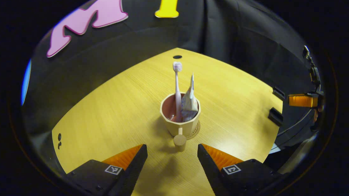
**Question:** I'd like the distance from the camera to the table @ (122,112).
**Answer:** 28.9 cm

**Question:** I'd like the distance from the camera to point (98,70).
**Answer:** 34.8 cm

**Question:** I'd like the distance from the camera to the coaster @ (195,132).
**Answer:** 23.4 cm

**Question:** I'd like the distance from the camera to point (175,153).
**Answer:** 19.9 cm

**Question:** I'd like the distance from the camera to point (185,125).
**Answer:** 16.7 cm

**Question:** I'd like the distance from the camera to point (140,54).
**Answer:** 46.7 cm

**Question:** Depth-wise, which is further back, point (164,30) or point (97,79)?
**Answer:** point (164,30)

**Question:** Can you tell how far point (96,66) is from the camera?
**Answer:** 32.7 cm

